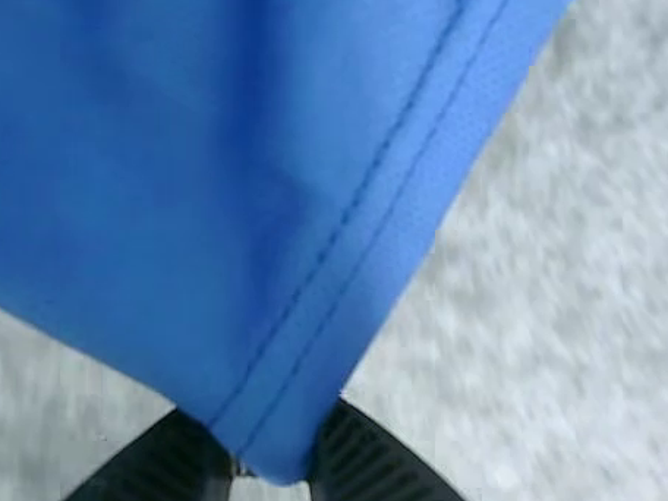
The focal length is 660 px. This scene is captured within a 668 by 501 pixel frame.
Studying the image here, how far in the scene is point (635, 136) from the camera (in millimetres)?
130

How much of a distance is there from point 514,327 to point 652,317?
0.030 metres

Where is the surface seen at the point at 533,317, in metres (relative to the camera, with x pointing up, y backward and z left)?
(-0.015, -0.145, -0.043)

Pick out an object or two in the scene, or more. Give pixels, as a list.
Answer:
- blue shirt (312,160)

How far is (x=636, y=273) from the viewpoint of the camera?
14.1cm

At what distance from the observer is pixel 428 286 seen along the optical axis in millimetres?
142

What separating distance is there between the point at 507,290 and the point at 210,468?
0.241ft

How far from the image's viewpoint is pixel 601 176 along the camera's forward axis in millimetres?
133

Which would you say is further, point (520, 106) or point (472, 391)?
point (472, 391)

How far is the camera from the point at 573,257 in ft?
0.458

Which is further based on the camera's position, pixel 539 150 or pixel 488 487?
pixel 488 487

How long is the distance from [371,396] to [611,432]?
57mm

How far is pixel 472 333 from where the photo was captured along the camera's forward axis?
0.146m

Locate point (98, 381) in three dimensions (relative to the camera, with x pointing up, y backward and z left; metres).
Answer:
(-0.030, -0.151, 0.054)

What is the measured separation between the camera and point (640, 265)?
140 millimetres

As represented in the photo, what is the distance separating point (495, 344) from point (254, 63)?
0.264 feet

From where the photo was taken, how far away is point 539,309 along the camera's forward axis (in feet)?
0.473
